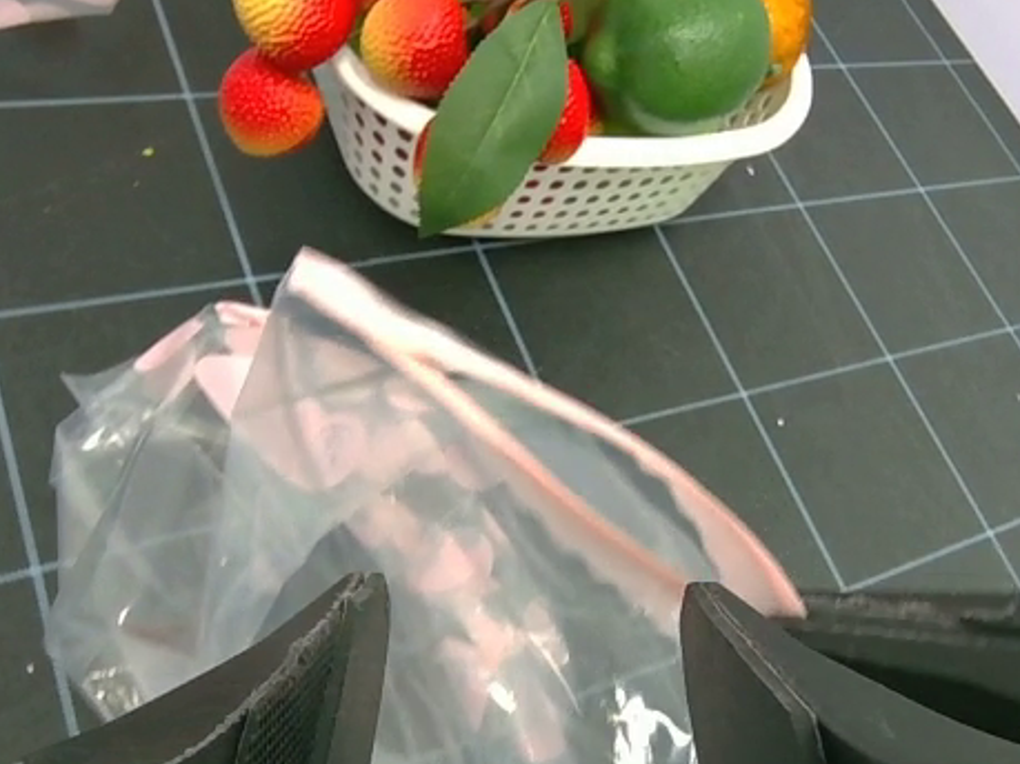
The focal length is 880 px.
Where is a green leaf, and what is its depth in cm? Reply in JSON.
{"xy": [498, 112], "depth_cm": 29.5}
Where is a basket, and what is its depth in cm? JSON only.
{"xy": [627, 183], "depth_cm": 39.2}
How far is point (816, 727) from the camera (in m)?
0.08
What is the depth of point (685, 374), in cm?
42.9
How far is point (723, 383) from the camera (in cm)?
43.4
